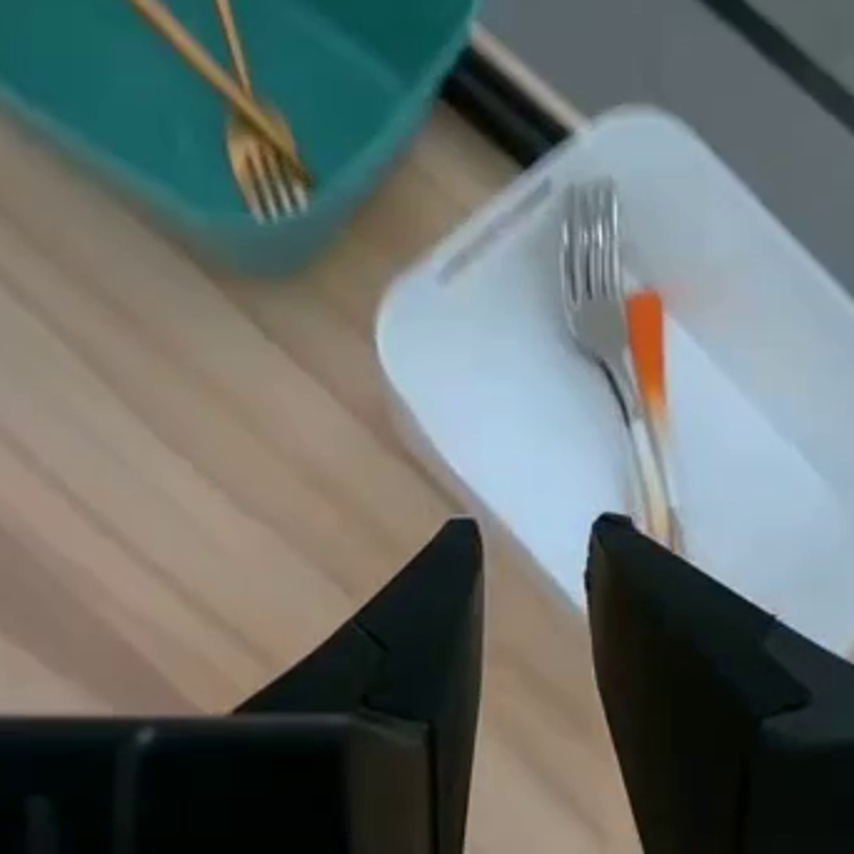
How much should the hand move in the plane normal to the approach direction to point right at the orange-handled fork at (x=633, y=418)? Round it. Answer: It's 6 centimeters right and 6 centimeters down.
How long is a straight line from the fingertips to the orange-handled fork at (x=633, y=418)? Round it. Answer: Around 22 centimeters to the orange-handled fork at (x=633, y=418).
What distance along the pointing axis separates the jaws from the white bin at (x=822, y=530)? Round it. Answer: 19 centimeters ahead.
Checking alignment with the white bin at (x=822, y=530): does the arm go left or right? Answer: I'm going with right.
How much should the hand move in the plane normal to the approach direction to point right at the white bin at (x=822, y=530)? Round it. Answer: Move 13 centimeters right and 10 centimeters down.
